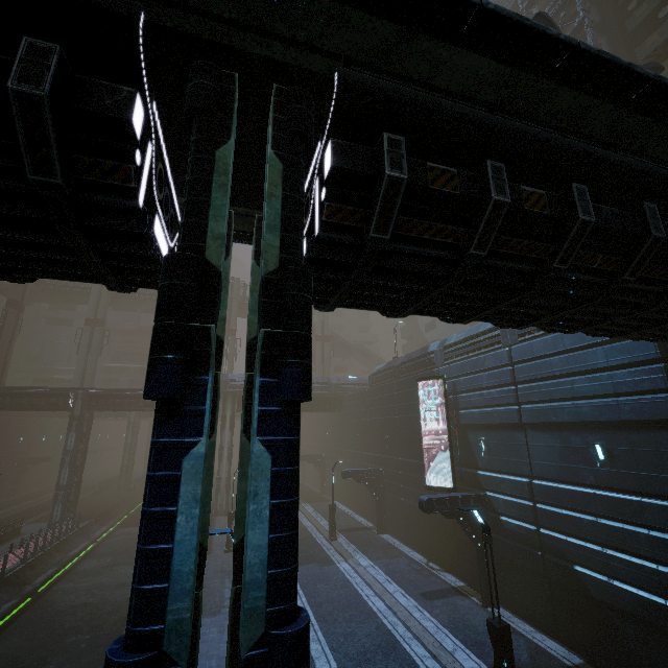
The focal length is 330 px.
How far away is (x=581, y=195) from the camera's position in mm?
4297

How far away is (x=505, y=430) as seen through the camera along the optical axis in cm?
1641

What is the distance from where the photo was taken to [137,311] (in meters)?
55.8

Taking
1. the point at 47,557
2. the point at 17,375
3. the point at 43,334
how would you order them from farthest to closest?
1. the point at 43,334
2. the point at 17,375
3. the point at 47,557

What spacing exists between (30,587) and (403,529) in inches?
915

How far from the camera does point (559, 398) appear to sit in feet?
44.7

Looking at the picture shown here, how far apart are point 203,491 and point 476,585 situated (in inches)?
819

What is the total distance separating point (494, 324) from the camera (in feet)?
23.7

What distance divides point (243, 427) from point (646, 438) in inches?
514

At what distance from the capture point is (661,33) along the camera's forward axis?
23.6m

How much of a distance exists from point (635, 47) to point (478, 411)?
3040 centimetres

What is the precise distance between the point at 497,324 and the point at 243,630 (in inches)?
264

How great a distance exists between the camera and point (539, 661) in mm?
12102

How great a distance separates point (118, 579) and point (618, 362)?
29882mm

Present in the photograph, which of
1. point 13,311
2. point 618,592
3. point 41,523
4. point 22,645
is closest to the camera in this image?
point 618,592

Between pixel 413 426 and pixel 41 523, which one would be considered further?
pixel 41 523

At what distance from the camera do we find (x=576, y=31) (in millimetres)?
27094

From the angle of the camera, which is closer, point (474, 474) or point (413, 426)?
point (474, 474)

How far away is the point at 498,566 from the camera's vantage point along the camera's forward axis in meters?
16.2

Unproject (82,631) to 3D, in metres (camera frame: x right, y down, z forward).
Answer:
(-12.05, 14.30, 16.03)

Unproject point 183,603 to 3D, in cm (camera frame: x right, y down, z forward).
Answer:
(-108, 193, 239)

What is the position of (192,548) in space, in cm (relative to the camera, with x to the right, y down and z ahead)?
(-106, 160, 249)

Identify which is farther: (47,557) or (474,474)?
(47,557)
